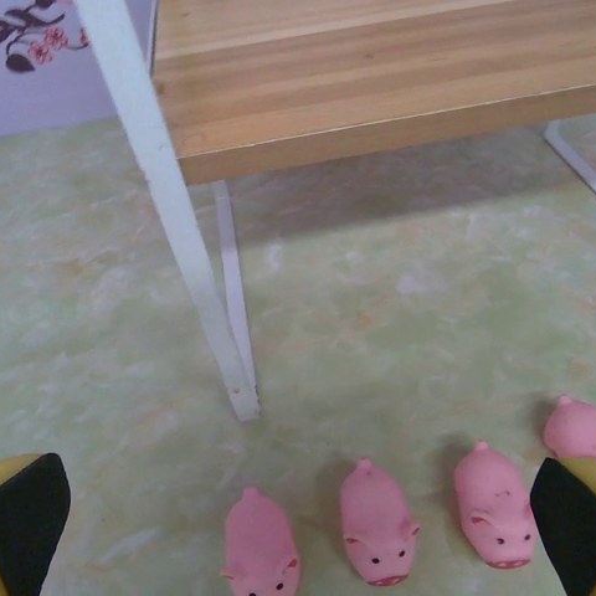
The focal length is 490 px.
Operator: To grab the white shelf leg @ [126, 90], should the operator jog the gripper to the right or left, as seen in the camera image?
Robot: Left
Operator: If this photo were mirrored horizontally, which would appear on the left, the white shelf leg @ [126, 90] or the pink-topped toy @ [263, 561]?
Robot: The pink-topped toy
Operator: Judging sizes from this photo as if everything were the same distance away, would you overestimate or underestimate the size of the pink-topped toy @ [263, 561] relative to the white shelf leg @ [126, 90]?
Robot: Underestimate
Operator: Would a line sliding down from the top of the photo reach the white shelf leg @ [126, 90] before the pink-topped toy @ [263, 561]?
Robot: Yes
